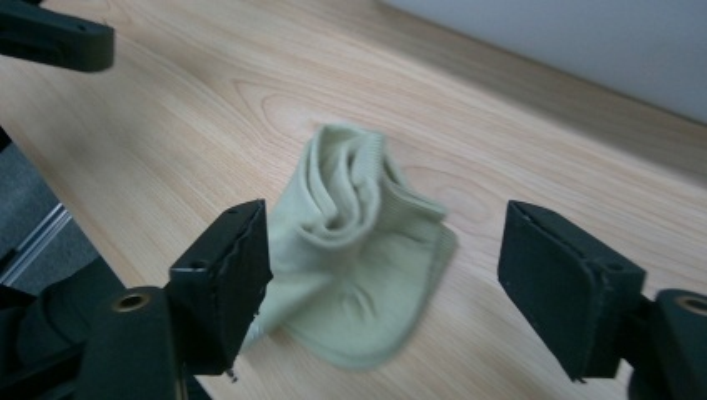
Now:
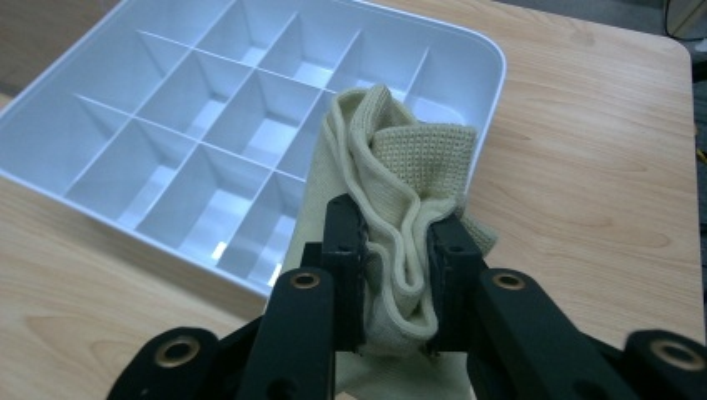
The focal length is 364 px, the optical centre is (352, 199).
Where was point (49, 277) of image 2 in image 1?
[338, 80]
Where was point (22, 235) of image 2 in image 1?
[305, 34]
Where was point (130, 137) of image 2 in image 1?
out of view
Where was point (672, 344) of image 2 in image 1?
on the gripper
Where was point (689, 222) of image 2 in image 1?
out of view
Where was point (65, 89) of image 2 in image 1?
out of view
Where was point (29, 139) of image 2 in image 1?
out of view
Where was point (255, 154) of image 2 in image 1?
out of view
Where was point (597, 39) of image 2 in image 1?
out of view
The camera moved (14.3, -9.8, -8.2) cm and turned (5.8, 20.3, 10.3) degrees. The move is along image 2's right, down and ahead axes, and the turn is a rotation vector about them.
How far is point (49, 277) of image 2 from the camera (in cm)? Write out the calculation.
Match in image 1: (338, 80)
Lens distortion: small
Without the rotation = (338, 80) rotated by (-5.8, -20.3, -10.3) degrees = (184, 128)
Parallax in y = 128 − 277 = -149 px
Pixels from centre = 128 − 199 = -71 px
Depth = (focal length × move down − pixels from centre × move ahead) ÷ parallax = (364 × (-9.8) − (-71) × (-8.2)) ÷ (-149) = (-3567.2 − 582.2) ÷ (-149) = -4149.4 ÷ (-149) = 27.8 cm
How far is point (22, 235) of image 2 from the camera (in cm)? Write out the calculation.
Match in image 1: (305, 34)
Lens distortion: small
Without the rotation = (305, 34) rotated by (-5.8, -20.3, -10.3) degrees = (137, 83)
Parallax in y = 83 − 235 = -152 px
Pixels from centre = 83 − 199 = -116 px
Depth = (focal length × move down − pixels from centre × move ahead) ÷ parallax = (364 × (-9.8) − (-116) × (-8.2)) ÷ (-152) = (-3567.2 − 951.2) ÷ (-152) = -4518.4 ÷ (-152) = 29.7 cm
